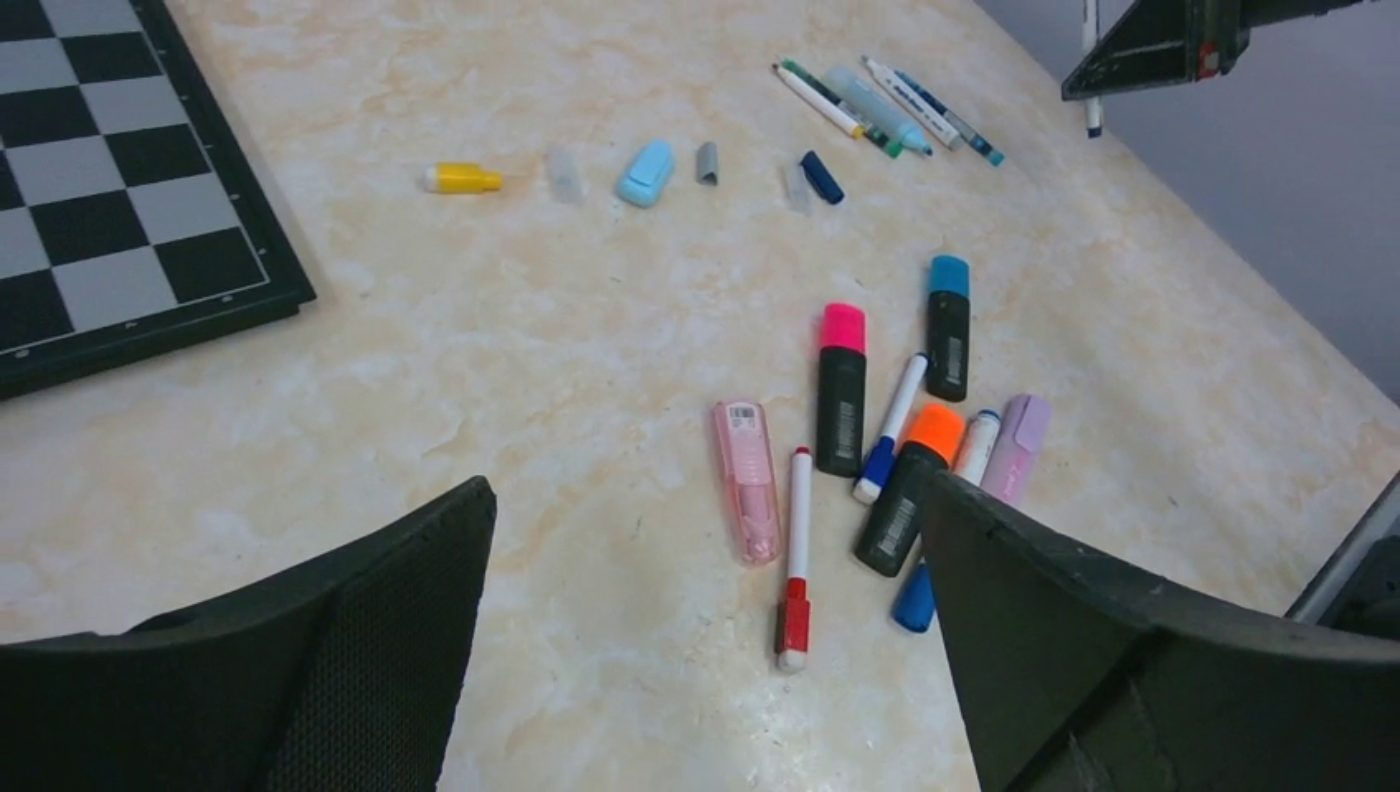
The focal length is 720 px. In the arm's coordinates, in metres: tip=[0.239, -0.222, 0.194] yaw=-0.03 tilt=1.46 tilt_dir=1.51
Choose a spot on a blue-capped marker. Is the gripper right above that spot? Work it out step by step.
Blue-capped marker: pixel (882, 454)
Spot straight below the gripper: (594, 676)
Gap right in the picture ≈ 0.141 m
Gap up in the picture ≈ 0.118 m
Picture right, in the arm's axes = (cos(yaw), sin(yaw)) = (cos(-0.03), sin(-0.03)) = (1.000, -0.030)
Picture up, in the arm's axes = (-sin(yaw), cos(yaw)) = (0.030, 1.000)
Move = gap right × picture right + gap up × picture up = 0.141 × (1.000, -0.030) + 0.118 × (0.030, 1.000) = (0.145, 0.114) m
New position = tip + move = (0.239, -0.222) + (0.145, 0.114) = (0.384, -0.108) m
Distance to move = √(0.145² + 0.114²) = 0.184 m
Lined up (within 0.02 m)? 0.184 ≥ 0.02, so no
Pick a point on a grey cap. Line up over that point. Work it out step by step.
Grey cap: pixel (707, 157)
Spot straight below the gripper: (594, 676)
Gap right in the picture ≈ 0.041 m
Gap up in the picture ≈ 0.319 m
Picture right, in the arm's axes = (cos(yaw), sin(yaw)) = (cos(-0.03), sin(-0.03)) = (1.000, -0.030)
Picture up, in the arm's axes = (-sin(yaw), cos(yaw)) = (0.030, 1.000)
Move = gap right × picture right + gap up × picture up = 0.041 × (1.000, -0.030) + 0.319 × (0.030, 1.000) = (0.051, 0.318) m
New position = tip + move = (0.239, -0.222) + (0.051, 0.318) = (0.290, 0.096) m
Distance to move = √(0.051² + 0.318²) = 0.322 m
Lined up already (within 0.02 m)? 0.322 ≥ 0.02, so no
